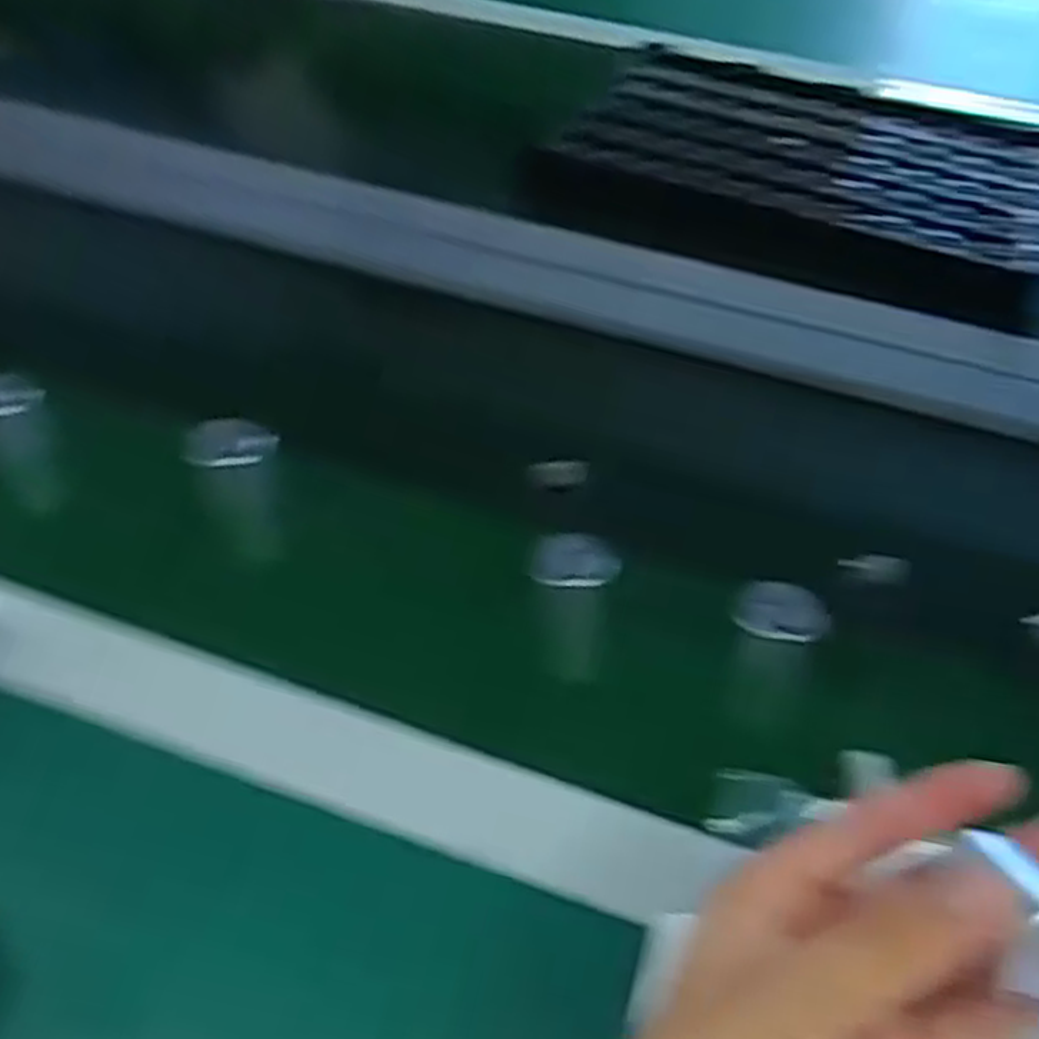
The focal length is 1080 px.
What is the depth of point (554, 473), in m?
0.545
